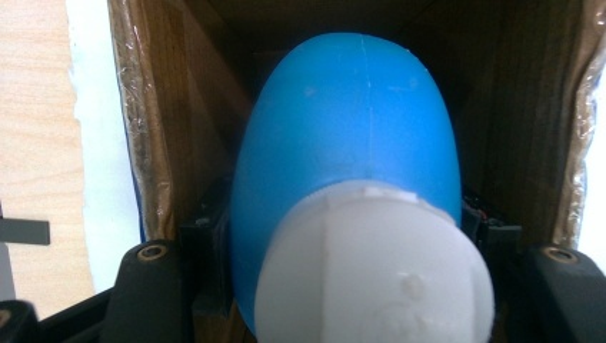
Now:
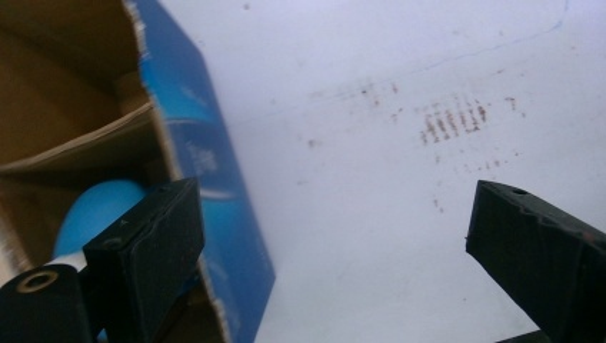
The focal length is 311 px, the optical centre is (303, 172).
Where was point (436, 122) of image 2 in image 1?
out of view
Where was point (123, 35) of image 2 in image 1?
out of view
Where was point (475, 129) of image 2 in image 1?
out of view
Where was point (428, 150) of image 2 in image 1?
out of view
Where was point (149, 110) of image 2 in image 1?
out of view
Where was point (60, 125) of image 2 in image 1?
out of view
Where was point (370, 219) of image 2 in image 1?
hidden
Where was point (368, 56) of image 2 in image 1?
out of view
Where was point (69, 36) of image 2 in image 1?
out of view
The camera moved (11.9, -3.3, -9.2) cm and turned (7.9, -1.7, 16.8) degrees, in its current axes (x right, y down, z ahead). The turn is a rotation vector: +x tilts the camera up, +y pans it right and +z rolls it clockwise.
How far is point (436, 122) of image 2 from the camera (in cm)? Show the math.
Same point in image 1: out of view, so can't triangulate
Depth by eye ≈ 32.1 cm
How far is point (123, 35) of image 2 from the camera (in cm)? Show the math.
Same point in image 1: out of view, so can't triangulate
Depth by eye ≈ 25.0 cm
